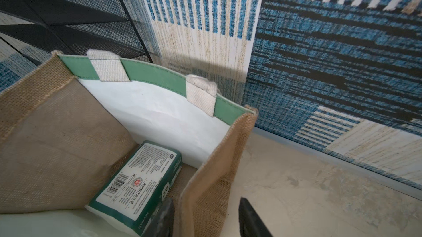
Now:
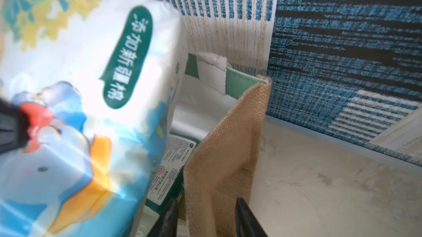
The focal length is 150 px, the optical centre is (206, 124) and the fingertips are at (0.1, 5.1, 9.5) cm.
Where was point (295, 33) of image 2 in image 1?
[271, 54]
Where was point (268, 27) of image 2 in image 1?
[248, 46]
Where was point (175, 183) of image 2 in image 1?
[153, 197]
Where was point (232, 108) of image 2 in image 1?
[224, 138]
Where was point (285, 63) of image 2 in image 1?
[262, 79]
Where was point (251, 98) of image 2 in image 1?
[239, 125]
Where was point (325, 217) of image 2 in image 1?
[293, 215]
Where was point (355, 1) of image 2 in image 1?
[319, 35]
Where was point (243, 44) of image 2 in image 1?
[224, 58]
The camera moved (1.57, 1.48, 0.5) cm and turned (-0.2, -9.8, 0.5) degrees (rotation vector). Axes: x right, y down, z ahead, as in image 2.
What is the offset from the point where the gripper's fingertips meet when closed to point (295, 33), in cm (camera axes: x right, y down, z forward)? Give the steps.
Same point in image 1: (271, 54)
Lens distortion: small, but non-square pixels can throw off triangulation
Depth ≈ 21.9 cm
Right of the camera ≈ 13.0 cm
Down from the camera ≈ -12.4 cm
Offset = (right, down, depth) - fingertips = (13.0, -12.4, 21.9) - (0.1, 5.1, 9.5) = (12.9, -17.5, 12.4) cm
Between the fingers? no
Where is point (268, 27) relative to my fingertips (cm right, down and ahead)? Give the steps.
Same point in image 1: (248, 46)
Lens distortion: small, but non-square pixels can throw off triangulation
Depth ≈ 23.3 cm
Right of the camera ≈ 9.6 cm
Down from the camera ≈ -14.0 cm
Offset = (right, down, depth) - fingertips = (9.6, -14.0, 23.3) - (0.1, 5.1, 9.5) = (9.5, -19.1, 13.8) cm
Between the fingers? no
